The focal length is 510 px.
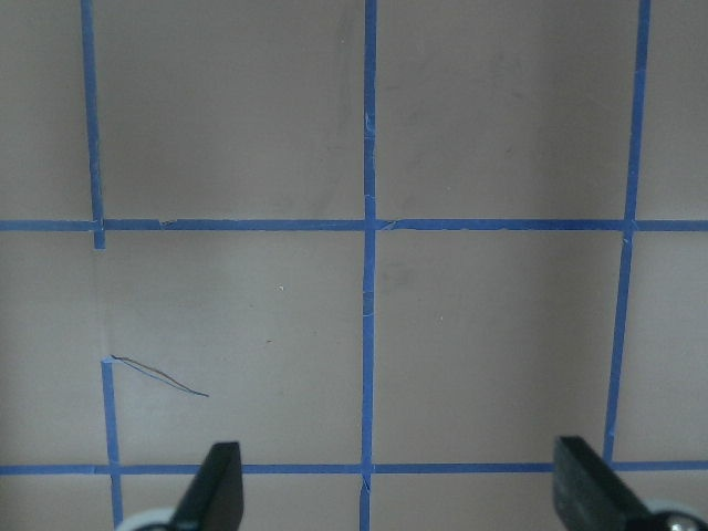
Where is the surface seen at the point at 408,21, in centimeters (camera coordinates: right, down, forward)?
(4.5, -21.0, 44.2)

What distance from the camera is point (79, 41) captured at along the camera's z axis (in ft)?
1.445

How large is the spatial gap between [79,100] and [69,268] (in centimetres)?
15.0

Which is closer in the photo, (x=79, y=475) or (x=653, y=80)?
(x=653, y=80)

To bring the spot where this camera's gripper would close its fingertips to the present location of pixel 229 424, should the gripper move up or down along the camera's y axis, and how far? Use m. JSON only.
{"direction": "down", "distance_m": 0.095}

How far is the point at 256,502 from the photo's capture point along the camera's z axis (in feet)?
1.667

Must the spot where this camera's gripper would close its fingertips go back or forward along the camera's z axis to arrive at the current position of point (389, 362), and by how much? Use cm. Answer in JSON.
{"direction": "forward", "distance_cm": 32.7}

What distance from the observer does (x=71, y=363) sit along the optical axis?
0.484m

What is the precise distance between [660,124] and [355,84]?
0.900 feet

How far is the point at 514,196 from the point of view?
465mm

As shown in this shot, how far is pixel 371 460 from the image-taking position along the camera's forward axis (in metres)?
0.502

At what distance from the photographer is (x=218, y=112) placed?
451 mm

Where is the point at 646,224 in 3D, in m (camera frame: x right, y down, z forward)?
(0.266, -0.038, 0.471)

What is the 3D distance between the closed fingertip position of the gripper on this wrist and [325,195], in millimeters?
329

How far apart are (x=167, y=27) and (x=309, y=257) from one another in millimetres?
232

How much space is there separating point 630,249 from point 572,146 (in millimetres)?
110

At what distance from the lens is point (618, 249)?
1.555 feet

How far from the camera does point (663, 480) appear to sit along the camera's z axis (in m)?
0.510

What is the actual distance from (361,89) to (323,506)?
15.69 inches

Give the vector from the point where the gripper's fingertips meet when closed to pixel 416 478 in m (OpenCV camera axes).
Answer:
(0.047, 0.152, 0.346)

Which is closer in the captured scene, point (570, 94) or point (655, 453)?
point (570, 94)

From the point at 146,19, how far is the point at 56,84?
9.7 centimetres

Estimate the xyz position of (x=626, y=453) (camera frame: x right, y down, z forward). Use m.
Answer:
(0.266, 0.185, 0.505)

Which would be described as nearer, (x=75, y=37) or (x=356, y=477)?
(x=75, y=37)

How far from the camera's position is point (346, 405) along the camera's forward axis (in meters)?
0.493
